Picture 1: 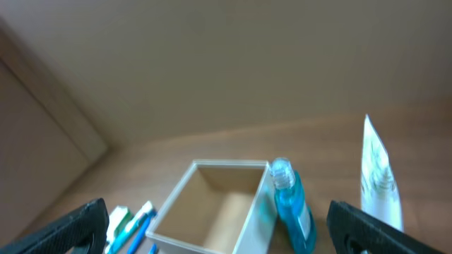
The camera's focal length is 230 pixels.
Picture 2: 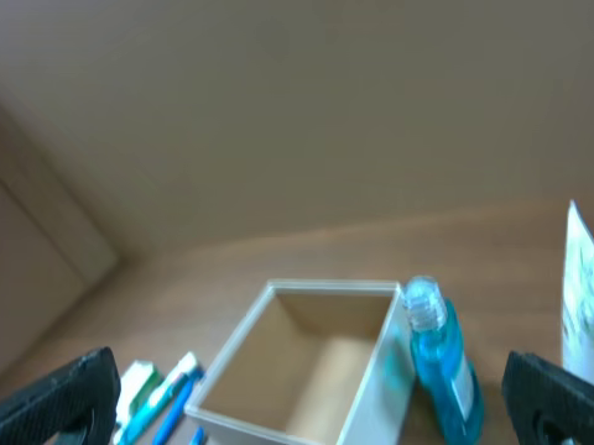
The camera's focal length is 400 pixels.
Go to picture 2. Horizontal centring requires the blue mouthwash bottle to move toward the left.
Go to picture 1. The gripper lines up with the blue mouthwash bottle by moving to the right.
